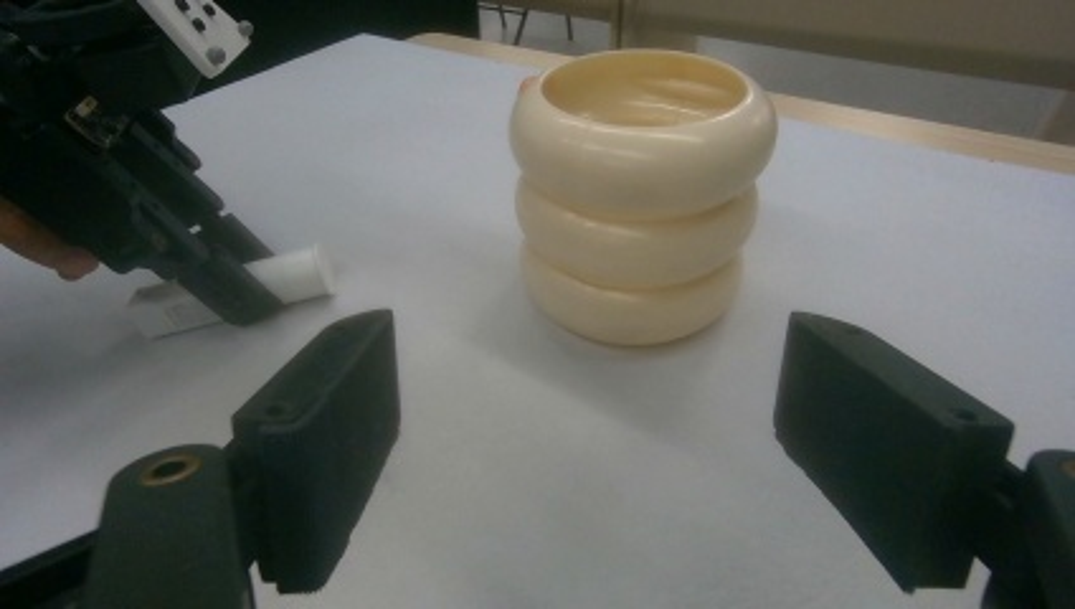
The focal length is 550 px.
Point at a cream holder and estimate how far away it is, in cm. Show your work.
Position in the image: (640, 95)
Opposite edges: (642, 52), (642, 343)
Span in pixels = 343 − 52 = 291 px
Physical span ≈ 12.8 cm
Distance = focal length × physical span / span in pixels = 550 × 12.8 / 291 = 24.2 cm
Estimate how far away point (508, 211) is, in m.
0.33
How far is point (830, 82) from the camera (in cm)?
215.6
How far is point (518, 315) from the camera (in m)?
0.27
